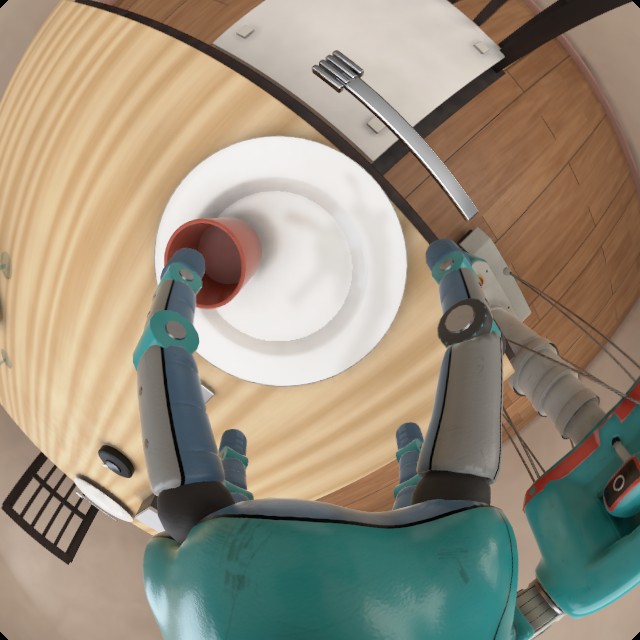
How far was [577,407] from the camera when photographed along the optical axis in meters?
0.353

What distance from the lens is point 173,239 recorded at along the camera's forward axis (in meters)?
0.172

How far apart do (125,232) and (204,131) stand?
137 mm

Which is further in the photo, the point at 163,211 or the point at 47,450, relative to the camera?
the point at 47,450

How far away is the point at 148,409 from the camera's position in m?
0.045

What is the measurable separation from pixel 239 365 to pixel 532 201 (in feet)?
4.196

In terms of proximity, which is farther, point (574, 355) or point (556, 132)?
point (574, 355)

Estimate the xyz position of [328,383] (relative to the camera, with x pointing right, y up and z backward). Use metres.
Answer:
(0.010, -0.071, -0.295)

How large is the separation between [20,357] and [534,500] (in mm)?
1052

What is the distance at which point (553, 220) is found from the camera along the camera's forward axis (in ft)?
2.785

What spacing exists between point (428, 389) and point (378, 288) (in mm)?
150

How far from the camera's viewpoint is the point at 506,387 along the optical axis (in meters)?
1.212

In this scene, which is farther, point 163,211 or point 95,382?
point 95,382

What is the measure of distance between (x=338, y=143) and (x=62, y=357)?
524 mm

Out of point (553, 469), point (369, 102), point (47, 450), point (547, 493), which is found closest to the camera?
point (369, 102)

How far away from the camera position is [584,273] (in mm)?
929

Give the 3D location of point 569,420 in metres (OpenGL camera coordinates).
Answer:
(0.526, -0.212, -0.365)

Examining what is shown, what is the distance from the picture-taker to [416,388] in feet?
0.972

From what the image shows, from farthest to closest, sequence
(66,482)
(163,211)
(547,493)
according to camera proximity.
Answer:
1. (66,482)
2. (547,493)
3. (163,211)

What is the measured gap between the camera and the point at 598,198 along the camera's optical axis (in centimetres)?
75.7

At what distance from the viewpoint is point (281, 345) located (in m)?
0.268

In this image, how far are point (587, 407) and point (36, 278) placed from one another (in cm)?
104.0

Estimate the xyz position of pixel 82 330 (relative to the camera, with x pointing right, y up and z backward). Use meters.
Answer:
(-0.344, -0.015, -0.283)
